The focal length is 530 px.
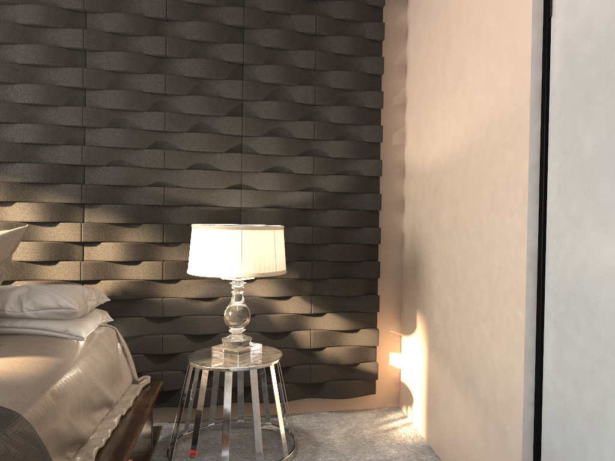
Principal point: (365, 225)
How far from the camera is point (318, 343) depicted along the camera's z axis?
3025 millimetres

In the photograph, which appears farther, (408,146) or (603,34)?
(408,146)

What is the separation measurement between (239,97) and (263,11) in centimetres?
51

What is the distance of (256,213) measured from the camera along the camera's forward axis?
295 cm

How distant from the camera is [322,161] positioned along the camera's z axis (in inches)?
119

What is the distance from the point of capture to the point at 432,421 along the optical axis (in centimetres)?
266

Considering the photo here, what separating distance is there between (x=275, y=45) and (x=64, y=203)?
1.39 metres

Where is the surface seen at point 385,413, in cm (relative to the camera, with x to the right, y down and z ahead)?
(12, 111, 312)

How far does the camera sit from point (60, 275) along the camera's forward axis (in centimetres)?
272

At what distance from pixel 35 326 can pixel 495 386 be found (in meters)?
1.94

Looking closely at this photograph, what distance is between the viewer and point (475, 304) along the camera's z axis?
2.17m

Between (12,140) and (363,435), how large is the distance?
2.35 m

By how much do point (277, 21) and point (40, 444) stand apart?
234cm

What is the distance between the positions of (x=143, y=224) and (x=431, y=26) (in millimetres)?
1845

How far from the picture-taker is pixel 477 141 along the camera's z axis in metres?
2.17

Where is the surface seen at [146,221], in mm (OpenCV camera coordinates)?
(-1169, -22, 2816)

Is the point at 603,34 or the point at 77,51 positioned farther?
the point at 77,51

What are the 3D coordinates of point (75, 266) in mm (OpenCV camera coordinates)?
(-1492, 211, 2722)

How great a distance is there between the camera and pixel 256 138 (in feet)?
9.67

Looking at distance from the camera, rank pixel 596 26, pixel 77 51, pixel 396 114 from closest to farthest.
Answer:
1. pixel 596 26
2. pixel 77 51
3. pixel 396 114

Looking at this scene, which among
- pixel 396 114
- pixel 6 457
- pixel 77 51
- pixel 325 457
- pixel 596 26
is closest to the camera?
pixel 6 457

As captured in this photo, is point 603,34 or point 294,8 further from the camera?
point 294,8

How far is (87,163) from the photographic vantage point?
8.94 ft
